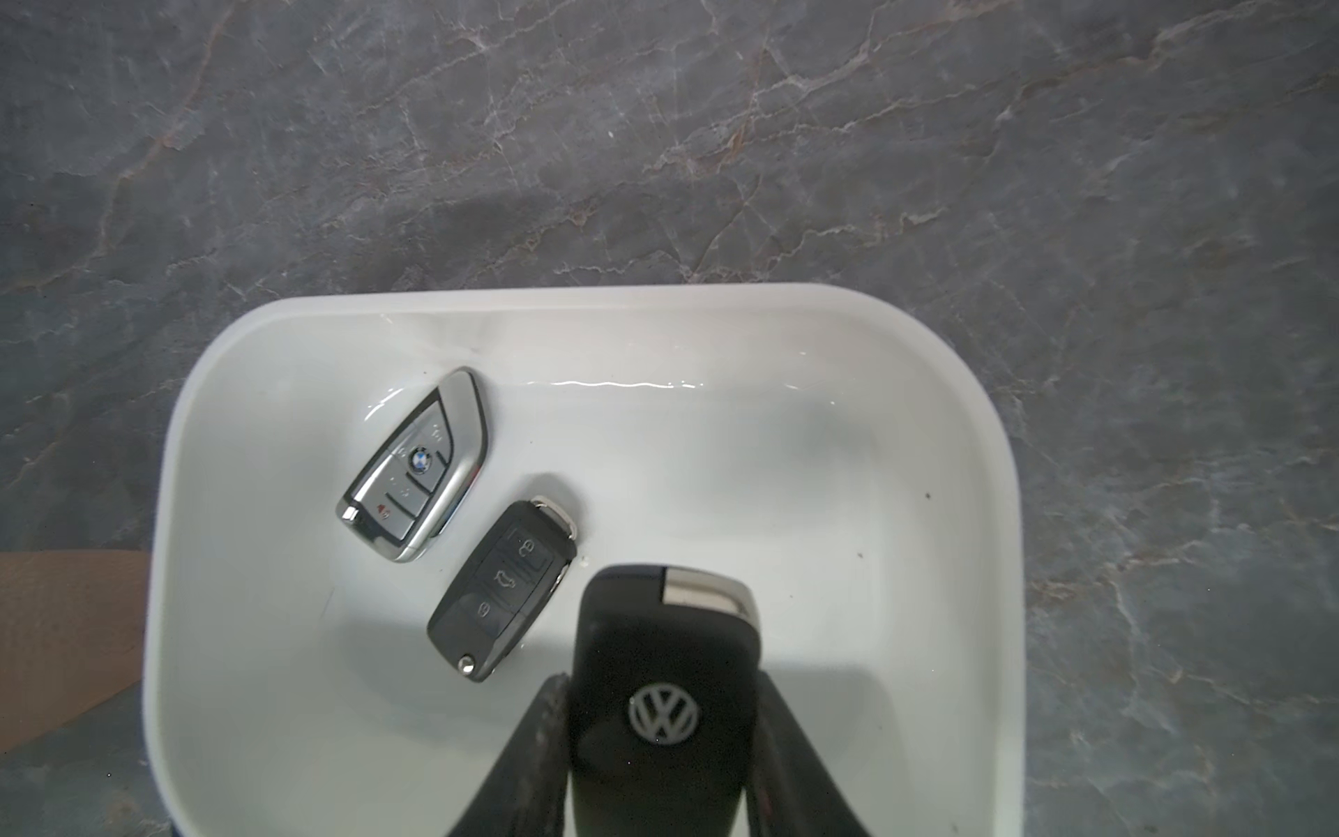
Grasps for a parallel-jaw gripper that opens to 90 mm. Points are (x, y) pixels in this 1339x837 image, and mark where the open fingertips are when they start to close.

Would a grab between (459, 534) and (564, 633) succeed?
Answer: Yes

